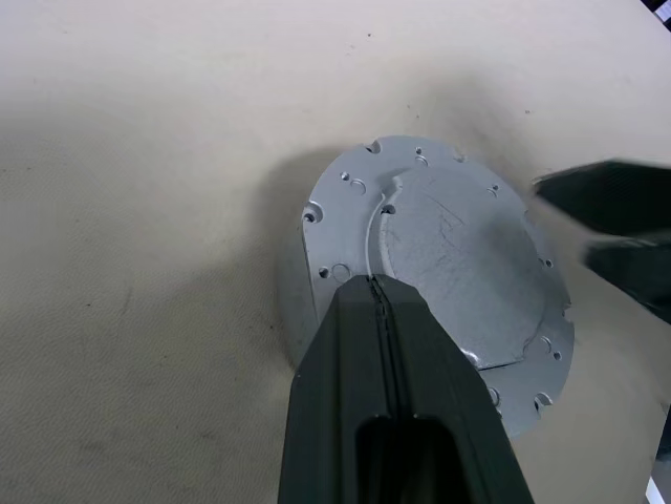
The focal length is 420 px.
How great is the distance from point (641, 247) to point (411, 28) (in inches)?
6.38

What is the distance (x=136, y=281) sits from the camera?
0.375 feet

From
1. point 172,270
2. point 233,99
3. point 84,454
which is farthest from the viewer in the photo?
point 233,99

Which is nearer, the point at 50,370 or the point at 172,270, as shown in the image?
the point at 50,370

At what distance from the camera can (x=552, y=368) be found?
0.118 meters

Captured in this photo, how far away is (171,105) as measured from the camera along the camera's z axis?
0.465 feet

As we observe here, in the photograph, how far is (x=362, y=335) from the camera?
6.9 cm

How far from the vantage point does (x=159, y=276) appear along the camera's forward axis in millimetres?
117

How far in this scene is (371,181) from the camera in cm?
12.4

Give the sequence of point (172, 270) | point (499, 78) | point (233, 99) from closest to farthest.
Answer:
point (172, 270)
point (233, 99)
point (499, 78)

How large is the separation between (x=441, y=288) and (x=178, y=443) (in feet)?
0.261

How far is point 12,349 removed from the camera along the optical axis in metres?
0.097

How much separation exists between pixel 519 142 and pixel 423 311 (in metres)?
0.178

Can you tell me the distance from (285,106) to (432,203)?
75 mm

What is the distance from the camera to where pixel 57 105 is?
126 mm

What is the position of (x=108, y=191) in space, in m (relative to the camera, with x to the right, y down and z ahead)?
(-0.067, -0.018, 0.121)

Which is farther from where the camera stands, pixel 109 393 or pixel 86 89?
pixel 86 89

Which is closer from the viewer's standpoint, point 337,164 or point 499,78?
point 337,164

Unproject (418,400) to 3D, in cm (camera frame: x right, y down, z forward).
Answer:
(1.2, 2.1, 5.8)

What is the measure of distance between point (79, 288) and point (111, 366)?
0.023 meters

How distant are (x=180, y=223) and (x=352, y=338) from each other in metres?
0.080

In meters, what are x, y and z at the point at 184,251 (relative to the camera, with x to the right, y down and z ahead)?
(-0.045, 0.000, 0.123)

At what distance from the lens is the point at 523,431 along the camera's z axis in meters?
0.107
